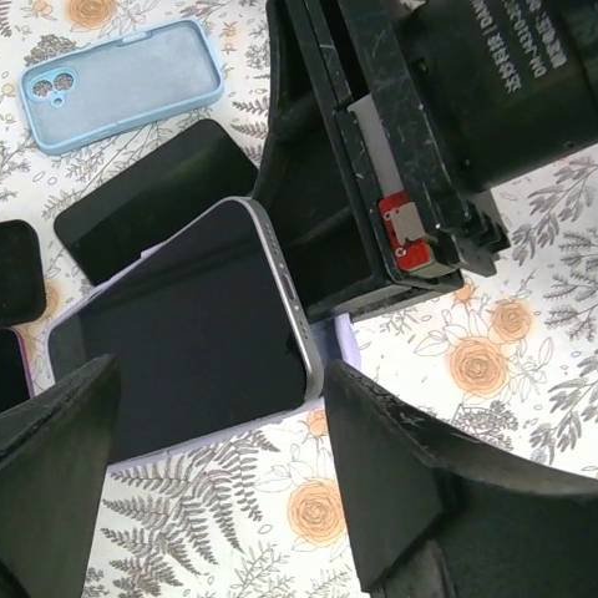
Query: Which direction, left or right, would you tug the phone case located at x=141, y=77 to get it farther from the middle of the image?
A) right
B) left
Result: B) left
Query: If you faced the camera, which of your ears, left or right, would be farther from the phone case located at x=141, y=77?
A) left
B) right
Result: A) left
